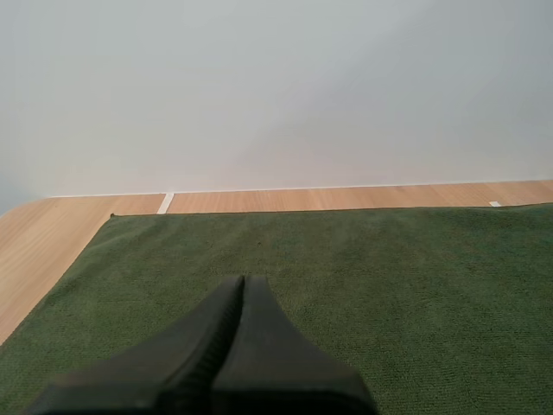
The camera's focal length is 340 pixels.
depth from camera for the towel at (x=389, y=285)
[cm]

It's 31.0cm away.

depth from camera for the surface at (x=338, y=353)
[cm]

It's 24.9cm away.

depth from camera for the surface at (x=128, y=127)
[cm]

It's 44.1cm away.

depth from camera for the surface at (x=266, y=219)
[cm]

It's 41.6cm away.

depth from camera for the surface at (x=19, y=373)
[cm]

It's 24.4cm away.

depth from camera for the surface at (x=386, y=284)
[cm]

It's 31.0cm away.

